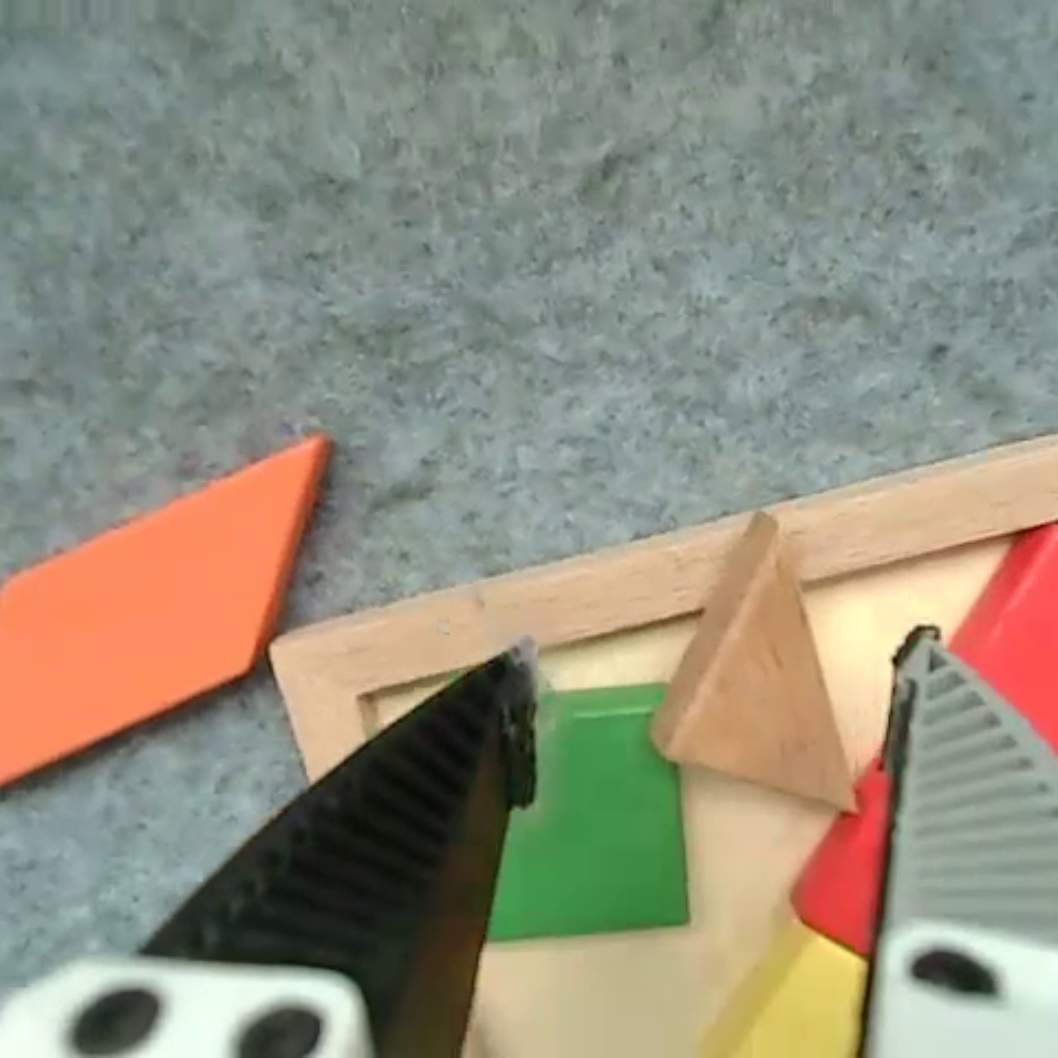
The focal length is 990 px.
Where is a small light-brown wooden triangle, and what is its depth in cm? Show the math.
Location: (746, 710)
Endpoints: (666, 699), (817, 657)
Size in the image = sqrt((817 - 666)^2 + (699 - 657)^2) = 157 px
True size ≈ 2.2 cm
Distance = focal length * true size / size in the image = 990 * 2.2 / 157 = 13.9 cm
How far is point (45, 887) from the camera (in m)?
0.153
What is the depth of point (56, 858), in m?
0.153
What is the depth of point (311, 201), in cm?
13.8
